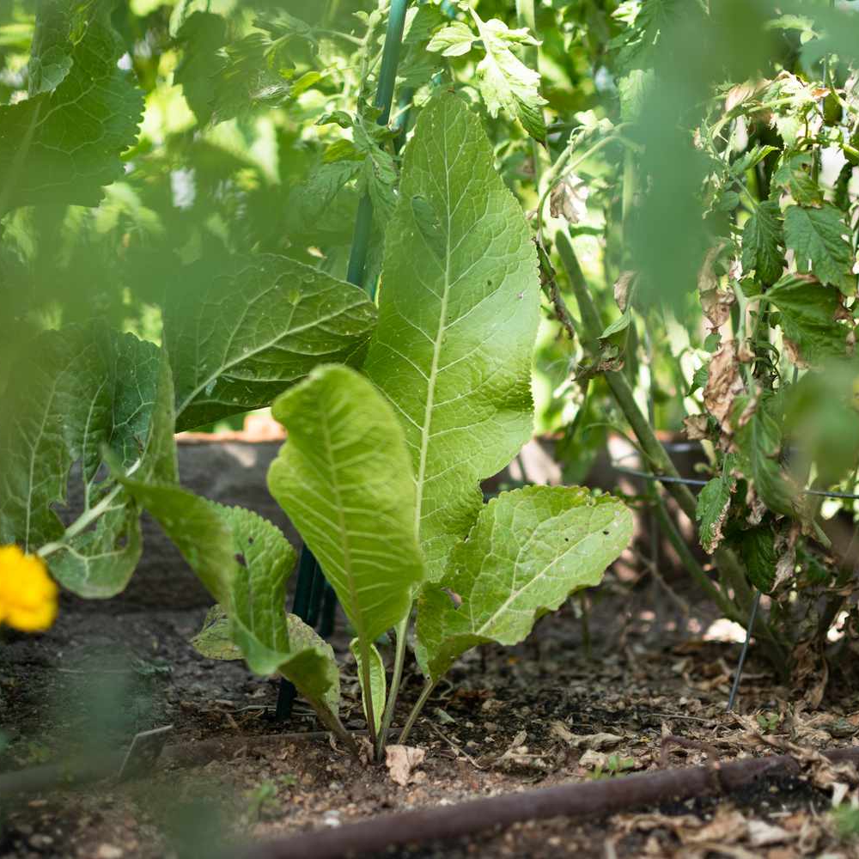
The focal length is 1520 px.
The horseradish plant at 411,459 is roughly 34.4 centimetres across.
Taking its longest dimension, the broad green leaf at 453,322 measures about 32.9 centimetres.
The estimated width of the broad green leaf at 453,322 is 10.9 centimetres.
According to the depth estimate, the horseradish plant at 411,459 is 104.7 centimetres from the camera.
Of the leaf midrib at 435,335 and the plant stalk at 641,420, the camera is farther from the plant stalk.
